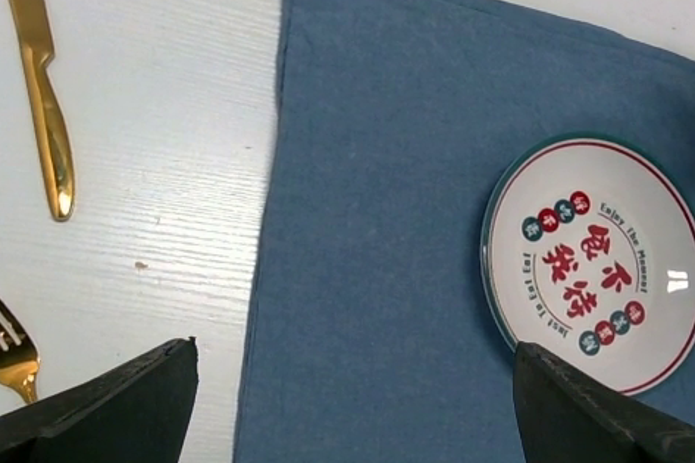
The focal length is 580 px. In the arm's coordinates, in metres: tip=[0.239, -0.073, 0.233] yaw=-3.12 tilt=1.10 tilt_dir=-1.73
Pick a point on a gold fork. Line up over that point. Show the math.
Gold fork: at (9, 357)
Where the gripper would land: (247, 376)
Gap right in the picture ≈ -0.132 m
Gap up in the picture ≈ 0.008 m
Picture right, in the arm's axes = (cos(yaw), sin(yaw)) = (cos(-3.12), sin(-3.12)) = (-1.000, -0.022)
Picture up, in the arm's axes = (-sin(yaw), cos(yaw)) = (0.022, -1.000)
Move = gap right × picture right + gap up × picture up = -0.132 × (-1.000, -0.022) + 0.008 × (0.022, -1.000) = (0.132, -0.005) m
Target = tip + move = (0.239, -0.073) + (0.132, -0.005) = (0.371, -0.078) m
Length of the move = √(0.132² + (-0.005)²) = 0.132 m
Lined up before the move (within 0.02 m)? 0.132 ≥ 0.02, so no
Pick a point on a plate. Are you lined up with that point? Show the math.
Plate: at (594, 260)
Where the gripper would land: (247, 376)
Gap right in the picture ≈ 0.254 m
Gap up in the picture ≈ 0.091 m
Picture right, in the arm's axes = (cos(yaw), sin(yaw)) = (cos(-3.12), sin(-3.12)) = (-1.000, -0.022)
Picture up, in the arm's axes = (-sin(yaw), cos(yaw)) = (0.022, -1.000)
Move = gap right × picture right + gap up × picture up = 0.254 × (-1.000, -0.022) + 0.091 × (0.022, -1.000) = (-0.252, -0.097) m
Target = tip + move = (0.239, -0.073) + (-0.252, -0.097) = (-0.013, -0.170) m
Length of the move = √((-0.252)² + (-0.097)²) = 0.270 m
Lined up (within 0.02 m)? 0.270 ≥ 0.02, so no
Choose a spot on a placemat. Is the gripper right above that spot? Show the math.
Placemat: at (418, 85)
Where the gripper would land: (247, 376)
Gap right in the picture ≈ 0.110 m
Gap up in the picture ≈ 0.208 m
Picture right, in the arm's axes = (cos(yaw), sin(yaw)) = (cos(-3.12), sin(-3.12)) = (-1.000, -0.022)
Picture up, in the arm's axes = (-sin(yaw), cos(yaw)) = (0.022, -1.000)
Move = gap right × picture right + gap up × picture up = 0.110 × (-1.000, -0.022) + 0.208 × (0.022, -1.000) = (-0.105, -0.210) m
Target = tip + move = (0.239, -0.073) + (-0.105, -0.210) = (0.134, -0.283) m
Length of the move = √((-0.105)² + (-0.210)²) = 0.235 m
Lined up (within 0.02 m)? 0.235 ≥ 0.02, so no
